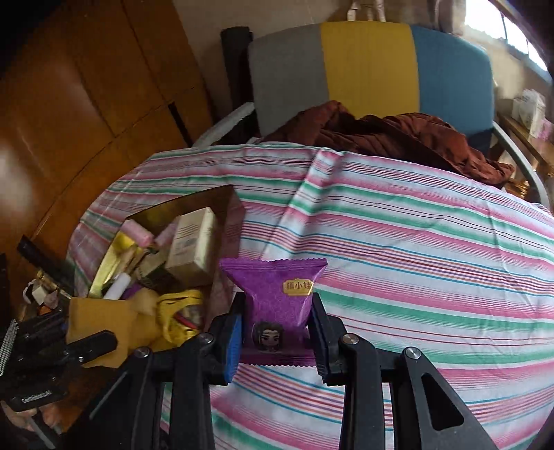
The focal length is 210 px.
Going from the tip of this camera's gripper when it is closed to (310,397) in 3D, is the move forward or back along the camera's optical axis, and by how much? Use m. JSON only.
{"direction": "forward", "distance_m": 0.033}

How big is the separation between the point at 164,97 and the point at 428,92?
1.308 metres

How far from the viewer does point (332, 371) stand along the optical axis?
0.213 ft

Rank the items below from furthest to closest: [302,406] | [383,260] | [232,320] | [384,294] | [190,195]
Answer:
[190,195] > [383,260] > [384,294] > [302,406] > [232,320]

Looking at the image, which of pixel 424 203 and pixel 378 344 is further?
pixel 424 203

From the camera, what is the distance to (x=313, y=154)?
1.316ft

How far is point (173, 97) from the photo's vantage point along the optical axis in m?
0.940

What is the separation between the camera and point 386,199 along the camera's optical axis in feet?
0.961

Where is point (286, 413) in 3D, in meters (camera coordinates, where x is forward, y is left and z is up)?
(0.156, -0.010, -0.164)

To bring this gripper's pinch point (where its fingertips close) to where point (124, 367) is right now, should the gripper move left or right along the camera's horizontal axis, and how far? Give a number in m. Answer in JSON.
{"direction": "left", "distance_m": 0.056}

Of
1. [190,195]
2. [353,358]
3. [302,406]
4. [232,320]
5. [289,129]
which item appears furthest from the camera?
[289,129]

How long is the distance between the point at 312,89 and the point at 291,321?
0.950 m

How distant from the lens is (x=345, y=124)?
0.482 metres

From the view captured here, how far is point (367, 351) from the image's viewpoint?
68 millimetres

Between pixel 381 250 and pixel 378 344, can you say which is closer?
pixel 378 344

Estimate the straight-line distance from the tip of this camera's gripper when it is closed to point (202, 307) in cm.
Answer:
11.9

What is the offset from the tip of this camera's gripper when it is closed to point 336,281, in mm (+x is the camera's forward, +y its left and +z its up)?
(105, -68, -8)

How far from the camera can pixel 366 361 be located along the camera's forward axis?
0.063 m

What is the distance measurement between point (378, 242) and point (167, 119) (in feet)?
4.127

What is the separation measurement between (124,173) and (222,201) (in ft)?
2.893

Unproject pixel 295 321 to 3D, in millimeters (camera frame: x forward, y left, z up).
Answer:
(93, -9, -36)

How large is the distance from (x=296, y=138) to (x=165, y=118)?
92.1 cm

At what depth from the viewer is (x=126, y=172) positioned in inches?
33.14

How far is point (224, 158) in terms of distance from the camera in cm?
49.7

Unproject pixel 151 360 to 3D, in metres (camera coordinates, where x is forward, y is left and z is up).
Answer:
(0.062, 0.047, -0.045)

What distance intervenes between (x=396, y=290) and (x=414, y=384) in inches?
7.30

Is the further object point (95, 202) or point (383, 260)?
point (95, 202)
